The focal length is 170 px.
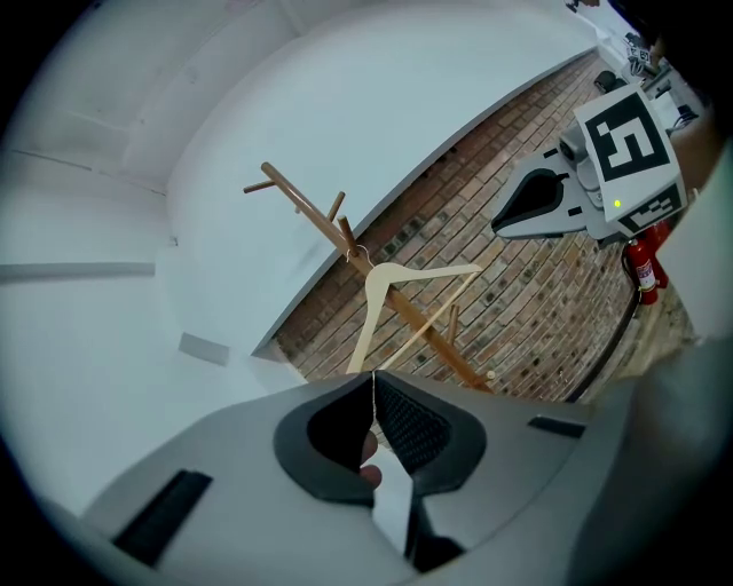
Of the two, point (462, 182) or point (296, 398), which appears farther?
point (462, 182)

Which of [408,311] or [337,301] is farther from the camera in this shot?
[337,301]

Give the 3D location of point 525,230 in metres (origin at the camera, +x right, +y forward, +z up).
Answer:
(0.157, 0.134, 0.061)

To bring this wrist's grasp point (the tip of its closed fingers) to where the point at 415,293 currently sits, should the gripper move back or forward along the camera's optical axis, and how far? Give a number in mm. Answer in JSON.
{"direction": "forward", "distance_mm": 533}

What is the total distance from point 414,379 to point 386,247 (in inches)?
23.69

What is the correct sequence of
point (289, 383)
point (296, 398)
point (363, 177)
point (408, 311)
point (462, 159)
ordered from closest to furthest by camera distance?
point (296, 398)
point (408, 311)
point (363, 177)
point (462, 159)
point (289, 383)

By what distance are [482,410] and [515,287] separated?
2.402 ft

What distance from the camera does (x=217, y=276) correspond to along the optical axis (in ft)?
2.167

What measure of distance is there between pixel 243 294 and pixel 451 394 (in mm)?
796

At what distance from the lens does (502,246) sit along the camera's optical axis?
1.828 ft

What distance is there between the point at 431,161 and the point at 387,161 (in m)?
0.173

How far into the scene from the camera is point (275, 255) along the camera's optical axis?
1.920 ft

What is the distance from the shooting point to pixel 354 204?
1.699 ft

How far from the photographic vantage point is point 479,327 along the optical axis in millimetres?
600

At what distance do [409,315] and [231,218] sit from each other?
0.833m

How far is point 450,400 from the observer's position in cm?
6.7

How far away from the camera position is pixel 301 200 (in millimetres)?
374

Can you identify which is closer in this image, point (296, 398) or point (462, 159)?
point (296, 398)

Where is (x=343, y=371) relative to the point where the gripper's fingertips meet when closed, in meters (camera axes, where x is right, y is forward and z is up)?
(-0.123, 0.619, -0.306)

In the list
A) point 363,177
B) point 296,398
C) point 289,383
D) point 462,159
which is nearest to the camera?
point 296,398

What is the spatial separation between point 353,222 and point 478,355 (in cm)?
69.0

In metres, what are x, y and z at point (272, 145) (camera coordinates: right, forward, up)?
(-0.419, 0.559, 0.633)

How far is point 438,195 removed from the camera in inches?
23.34

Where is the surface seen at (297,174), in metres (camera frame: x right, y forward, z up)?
(-0.266, 0.546, 0.437)

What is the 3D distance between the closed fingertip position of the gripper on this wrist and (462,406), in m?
0.059

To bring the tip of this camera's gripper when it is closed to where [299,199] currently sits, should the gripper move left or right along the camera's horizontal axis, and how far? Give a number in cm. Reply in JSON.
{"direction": "left", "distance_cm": 17.6}

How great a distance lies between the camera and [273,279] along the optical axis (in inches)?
23.49
